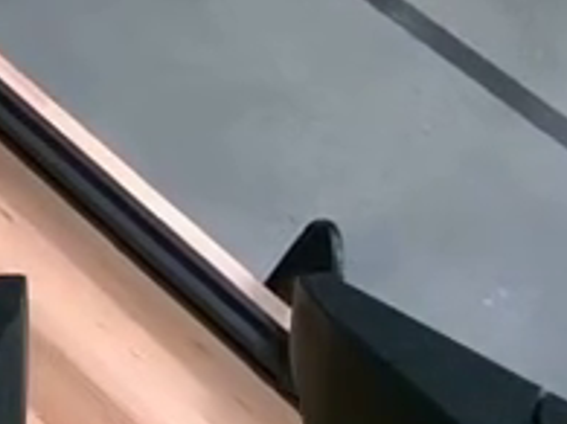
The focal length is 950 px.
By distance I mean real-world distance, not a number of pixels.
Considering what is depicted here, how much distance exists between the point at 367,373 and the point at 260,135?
5.330 ft

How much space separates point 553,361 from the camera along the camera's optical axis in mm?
1666

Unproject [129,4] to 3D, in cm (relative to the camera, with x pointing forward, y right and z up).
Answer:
(176.9, -29.4, 39.7)

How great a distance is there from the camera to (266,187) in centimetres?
165.1

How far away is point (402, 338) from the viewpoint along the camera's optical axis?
91mm

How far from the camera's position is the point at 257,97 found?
1.75 m

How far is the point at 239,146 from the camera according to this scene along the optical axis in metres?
1.68

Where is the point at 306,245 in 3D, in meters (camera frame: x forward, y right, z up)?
(0.516, 0.010, -0.017)

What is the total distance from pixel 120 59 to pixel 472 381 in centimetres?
166.5

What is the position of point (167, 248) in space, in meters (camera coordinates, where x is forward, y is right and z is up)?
(0.495, -0.062, -0.019)

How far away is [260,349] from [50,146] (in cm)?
15.6

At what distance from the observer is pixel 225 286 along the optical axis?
1.613 feet

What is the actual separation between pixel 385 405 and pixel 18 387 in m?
0.04

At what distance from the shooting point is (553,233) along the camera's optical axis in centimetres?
181.1

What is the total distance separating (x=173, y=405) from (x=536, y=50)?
68.78 inches

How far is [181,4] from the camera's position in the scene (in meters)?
1.81

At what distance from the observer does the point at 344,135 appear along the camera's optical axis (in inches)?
69.68

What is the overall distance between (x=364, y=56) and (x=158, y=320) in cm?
147.3
